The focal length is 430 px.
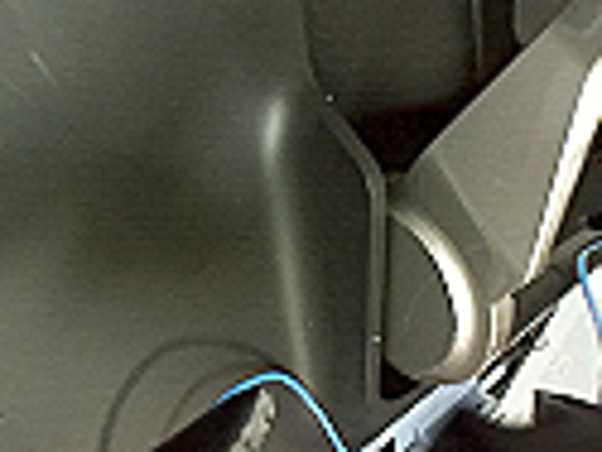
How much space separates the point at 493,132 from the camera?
177mm

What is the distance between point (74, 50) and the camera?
15.8 cm

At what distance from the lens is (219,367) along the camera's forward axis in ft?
0.735

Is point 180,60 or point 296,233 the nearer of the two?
point 180,60

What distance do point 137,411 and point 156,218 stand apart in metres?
0.093

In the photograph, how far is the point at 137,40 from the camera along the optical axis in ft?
0.556

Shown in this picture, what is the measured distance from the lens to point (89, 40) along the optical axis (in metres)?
0.160

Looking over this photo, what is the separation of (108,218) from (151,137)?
3.8cm

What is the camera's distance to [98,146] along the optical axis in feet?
0.553

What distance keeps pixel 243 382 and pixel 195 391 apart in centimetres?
2.7

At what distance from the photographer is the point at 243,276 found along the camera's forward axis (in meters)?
0.219

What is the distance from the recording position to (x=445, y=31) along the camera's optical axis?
313 mm

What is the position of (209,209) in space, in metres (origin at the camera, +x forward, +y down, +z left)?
(0.201, -0.008, 0.042)

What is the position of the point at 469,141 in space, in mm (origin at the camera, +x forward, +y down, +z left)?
(186, -37, -74)

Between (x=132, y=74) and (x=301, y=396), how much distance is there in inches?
7.87

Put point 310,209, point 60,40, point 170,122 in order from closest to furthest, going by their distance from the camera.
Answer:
point 60,40 < point 170,122 < point 310,209

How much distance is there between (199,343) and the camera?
214 mm

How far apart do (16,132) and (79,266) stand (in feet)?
0.177

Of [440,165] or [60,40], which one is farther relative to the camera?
[440,165]

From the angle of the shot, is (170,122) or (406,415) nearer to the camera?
(170,122)

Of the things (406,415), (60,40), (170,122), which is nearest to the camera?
(60,40)

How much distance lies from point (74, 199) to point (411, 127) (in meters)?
0.232

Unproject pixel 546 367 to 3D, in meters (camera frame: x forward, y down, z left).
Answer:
(0.850, 0.290, -0.501)
